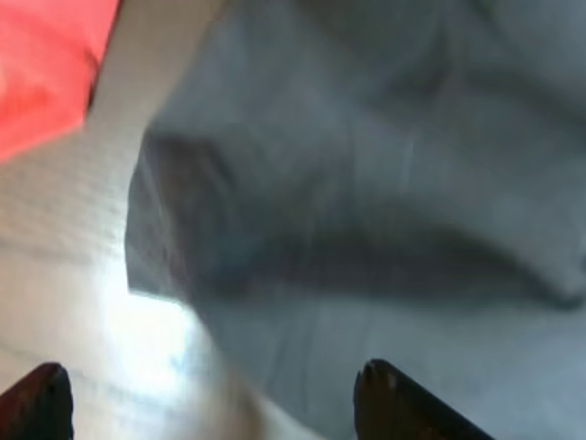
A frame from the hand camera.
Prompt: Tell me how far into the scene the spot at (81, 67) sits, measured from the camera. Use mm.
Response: 194

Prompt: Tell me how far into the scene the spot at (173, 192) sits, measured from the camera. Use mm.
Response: 228

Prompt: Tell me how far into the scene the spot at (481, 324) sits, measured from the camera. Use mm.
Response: 260

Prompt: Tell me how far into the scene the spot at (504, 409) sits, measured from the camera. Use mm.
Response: 278

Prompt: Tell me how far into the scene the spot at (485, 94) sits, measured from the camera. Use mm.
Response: 222

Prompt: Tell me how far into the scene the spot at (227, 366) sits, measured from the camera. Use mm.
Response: 262

